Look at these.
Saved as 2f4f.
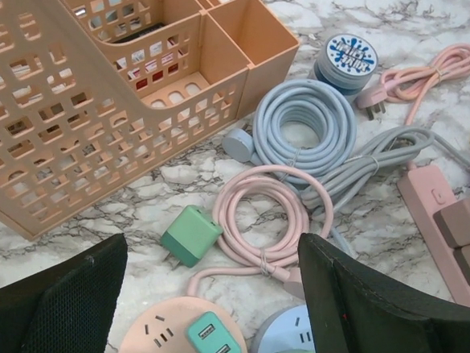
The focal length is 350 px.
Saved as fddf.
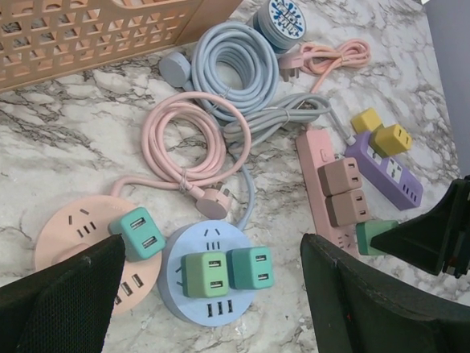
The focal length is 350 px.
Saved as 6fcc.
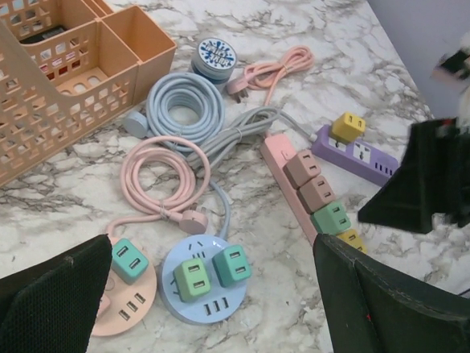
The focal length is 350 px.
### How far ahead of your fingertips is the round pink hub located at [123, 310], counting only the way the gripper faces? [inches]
2.7 inches.

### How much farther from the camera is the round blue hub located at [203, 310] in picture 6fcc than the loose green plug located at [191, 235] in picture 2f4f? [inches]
3.6 inches.

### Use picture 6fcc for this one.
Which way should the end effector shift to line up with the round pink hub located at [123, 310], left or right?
Left.

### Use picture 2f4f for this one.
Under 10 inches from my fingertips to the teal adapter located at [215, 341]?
Yes.

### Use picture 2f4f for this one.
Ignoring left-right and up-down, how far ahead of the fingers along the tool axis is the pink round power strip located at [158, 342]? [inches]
0.4 inches.

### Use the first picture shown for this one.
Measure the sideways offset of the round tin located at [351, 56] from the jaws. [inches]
Right: 5.7 inches.

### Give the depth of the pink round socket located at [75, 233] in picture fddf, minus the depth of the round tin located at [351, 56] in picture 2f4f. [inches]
-3.3 inches.

